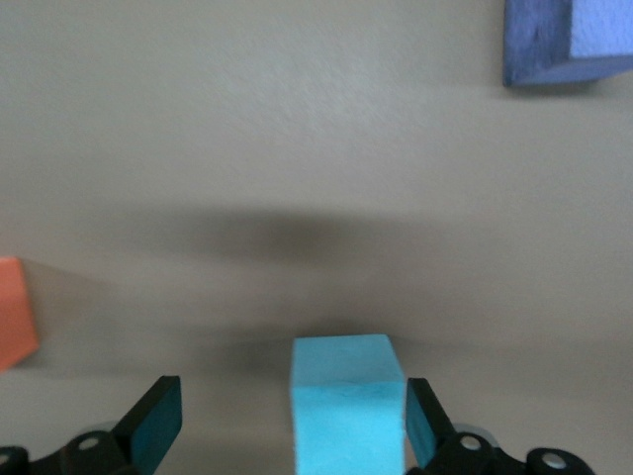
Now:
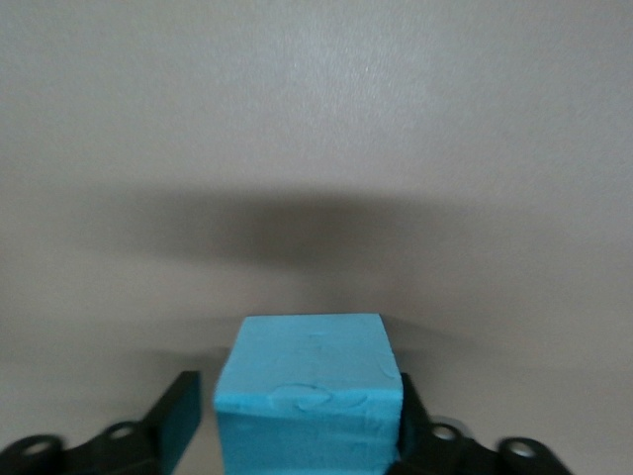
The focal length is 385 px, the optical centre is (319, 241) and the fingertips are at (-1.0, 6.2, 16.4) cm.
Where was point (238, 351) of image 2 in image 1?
[299, 361]
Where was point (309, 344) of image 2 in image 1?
[342, 356]
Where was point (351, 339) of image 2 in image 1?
[370, 352]
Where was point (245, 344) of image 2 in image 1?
[302, 356]
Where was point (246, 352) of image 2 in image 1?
[304, 361]
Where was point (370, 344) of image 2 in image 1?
[383, 355]
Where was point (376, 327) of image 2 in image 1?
[385, 343]
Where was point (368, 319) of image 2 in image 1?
[379, 338]
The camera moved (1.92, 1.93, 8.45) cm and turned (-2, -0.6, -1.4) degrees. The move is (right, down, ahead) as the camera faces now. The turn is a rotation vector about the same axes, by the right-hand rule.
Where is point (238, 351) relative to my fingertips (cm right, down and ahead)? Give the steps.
Same point in image 1: (299, 361)
Lens distortion: small
Without the rotation = (299, 361) rotated by (2, 0.6, 1.4) degrees = (300, 346)
Shift in x = 300 - 238 = 62 px
Pixels from centre = 300 - 319 = -19 px
Depth = (focal length × move right - pixels from centre × move ahead) / shift = (385 × 1.92 - (-19) × 8.45) / 62 = (739.2 - (-160.55)) / 62 = 899.75 / 62 = 14.5 cm
Right of the camera = (x - centre x) × depth / focal length = (238 - 319) × 14.5 / 385 = -3.1 cm
Down from the camera = (y - centre y) × depth / focal length = (351 - 241) × 14.5 / 385 = 4.1 cm
Offset = (right, down, depth) - fingertips = (-3.1, 4.1, 14.5) - (-1.0, 6.2, 16.4) = (-2.1, -2.1, -1.9) cm
Between the fingers? no
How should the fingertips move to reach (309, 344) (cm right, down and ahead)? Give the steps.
Same point in image 1: (342, 356)
Lens distortion: small
Without the rotation = (342, 356) rotated by (2, 0.6, 1.4) degrees = (343, 342)
Shift in x = 343 - 309 = 34 px
Pixels from centre = 343 - 319 = 24 px
Depth = (focal length × move right - pixels from centre × move ahead) / shift = (385 × 1.92 - 24 × 8.45) / 34 = (739.2 - 202.8) / 34 = 536.4 / 34 = 15.8 cm
Right of the camera = (x - centre x) × depth / focal length = (309 - 319) × 15.8 / 385 = -0.4 cm
Down from the camera = (y - centre y) × depth / focal length = (344 - 241) × 15.8 / 385 = 4.2 cm
Offset = (right, down, depth) - fingertips = (-0.4, 4.2, 15.8) - (-1.0, 6.2, 16.4) = (0.6, -2.0, -0.6) cm
Between the fingers? no
